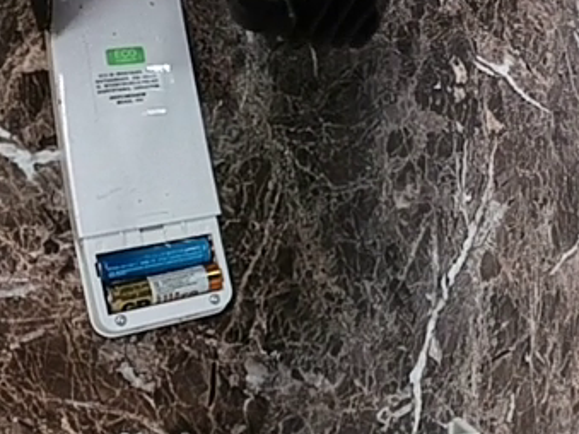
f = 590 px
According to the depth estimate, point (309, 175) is 10 in from the camera.
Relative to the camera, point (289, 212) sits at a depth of 10 in.
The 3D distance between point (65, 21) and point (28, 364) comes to 5 in.
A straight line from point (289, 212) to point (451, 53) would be 6 in long.
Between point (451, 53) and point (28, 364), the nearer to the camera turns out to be point (28, 364).
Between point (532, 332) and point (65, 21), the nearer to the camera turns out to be point (65, 21).
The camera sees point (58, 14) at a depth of 8 in.
